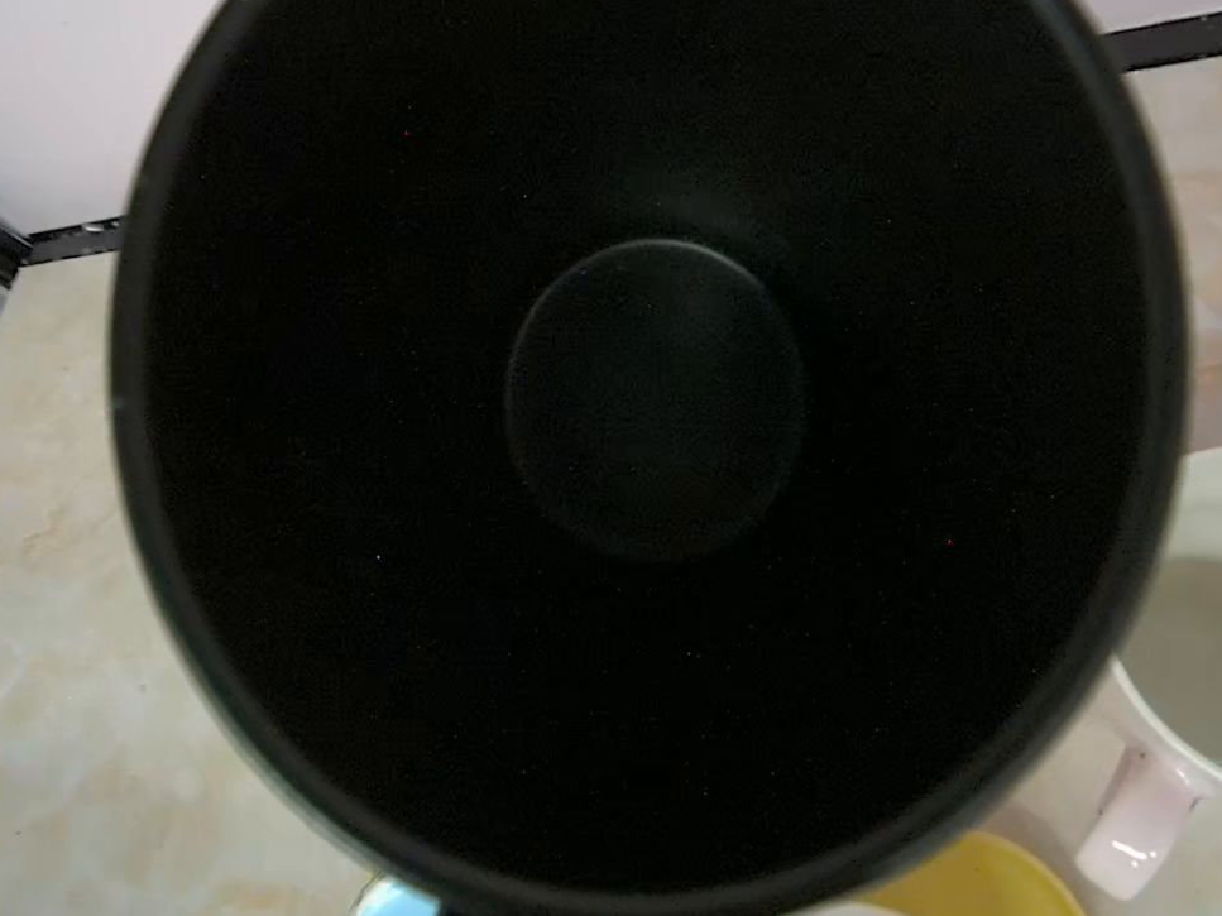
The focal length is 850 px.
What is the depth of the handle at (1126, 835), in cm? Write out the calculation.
Actual size: about 3.4 cm
Edge pixels: (1098, 886), (1167, 764)
Apparent size = sqrt((1167 - 1098)^2 + (886 - 764)^2) = 140 px
Distance from the camera = focal length * actual size / apparent size = 850 * 3.4 / 140 = 20.6 cm
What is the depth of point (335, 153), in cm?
9.4
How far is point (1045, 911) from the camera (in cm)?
27.1
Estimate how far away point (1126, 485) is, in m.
0.067
